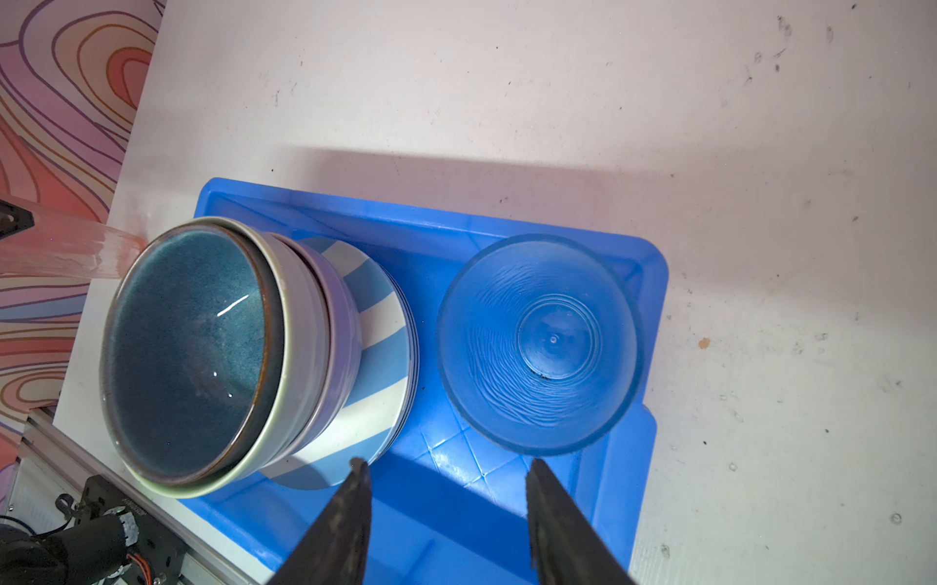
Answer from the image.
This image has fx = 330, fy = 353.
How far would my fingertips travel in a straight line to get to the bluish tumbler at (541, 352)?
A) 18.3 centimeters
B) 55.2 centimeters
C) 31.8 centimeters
A)
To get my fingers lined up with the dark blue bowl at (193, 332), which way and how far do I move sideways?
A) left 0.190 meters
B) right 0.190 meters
A)
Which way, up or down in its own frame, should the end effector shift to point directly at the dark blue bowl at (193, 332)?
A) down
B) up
A)
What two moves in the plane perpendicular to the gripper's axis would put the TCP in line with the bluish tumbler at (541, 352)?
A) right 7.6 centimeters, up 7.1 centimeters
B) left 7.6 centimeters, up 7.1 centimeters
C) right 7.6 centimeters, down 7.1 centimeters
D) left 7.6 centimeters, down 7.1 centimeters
C)
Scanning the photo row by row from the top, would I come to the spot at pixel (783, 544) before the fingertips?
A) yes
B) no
B)
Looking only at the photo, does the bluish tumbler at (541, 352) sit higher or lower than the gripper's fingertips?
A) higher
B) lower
A)
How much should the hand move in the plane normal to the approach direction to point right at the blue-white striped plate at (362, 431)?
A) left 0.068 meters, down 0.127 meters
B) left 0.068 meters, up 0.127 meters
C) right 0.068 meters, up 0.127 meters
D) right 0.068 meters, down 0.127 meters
A)
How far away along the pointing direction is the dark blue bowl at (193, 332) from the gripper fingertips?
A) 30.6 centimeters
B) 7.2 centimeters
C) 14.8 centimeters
C)
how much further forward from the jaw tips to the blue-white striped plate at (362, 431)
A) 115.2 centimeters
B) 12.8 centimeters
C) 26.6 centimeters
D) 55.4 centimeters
B)
